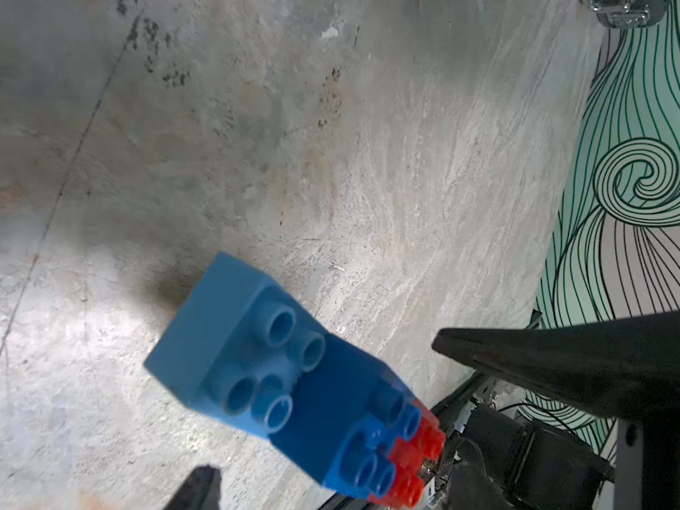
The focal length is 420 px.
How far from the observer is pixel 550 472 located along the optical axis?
1.324ft

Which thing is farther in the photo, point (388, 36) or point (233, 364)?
point (388, 36)

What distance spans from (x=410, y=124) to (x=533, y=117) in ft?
0.798

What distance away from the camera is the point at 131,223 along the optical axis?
147 millimetres

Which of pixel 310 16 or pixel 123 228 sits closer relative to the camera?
pixel 123 228

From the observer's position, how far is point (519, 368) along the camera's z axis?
0.442ft

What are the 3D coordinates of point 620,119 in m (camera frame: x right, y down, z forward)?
(0.415, -0.189, 0.626)

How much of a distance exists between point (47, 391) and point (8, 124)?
0.081 meters

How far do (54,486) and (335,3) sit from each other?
8.43 inches

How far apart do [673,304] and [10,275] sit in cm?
77.2

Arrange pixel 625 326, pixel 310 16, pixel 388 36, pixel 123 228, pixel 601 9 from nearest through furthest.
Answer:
pixel 625 326 → pixel 123 228 → pixel 310 16 → pixel 388 36 → pixel 601 9

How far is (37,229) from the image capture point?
12.5 cm

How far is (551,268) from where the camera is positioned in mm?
709

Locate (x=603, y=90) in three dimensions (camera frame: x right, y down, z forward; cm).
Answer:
(39.4, -23.1, 63.1)

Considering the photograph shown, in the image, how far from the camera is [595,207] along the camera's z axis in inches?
26.02

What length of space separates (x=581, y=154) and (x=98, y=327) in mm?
709

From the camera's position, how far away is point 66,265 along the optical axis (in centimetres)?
13.4

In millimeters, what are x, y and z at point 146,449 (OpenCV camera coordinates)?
(-81, 76, 177)

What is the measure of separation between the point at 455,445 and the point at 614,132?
0.494 meters

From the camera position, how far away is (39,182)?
12.2cm

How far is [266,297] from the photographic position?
0.315 ft

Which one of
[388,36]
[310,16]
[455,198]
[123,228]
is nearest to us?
[123,228]

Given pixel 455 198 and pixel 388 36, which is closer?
pixel 388 36
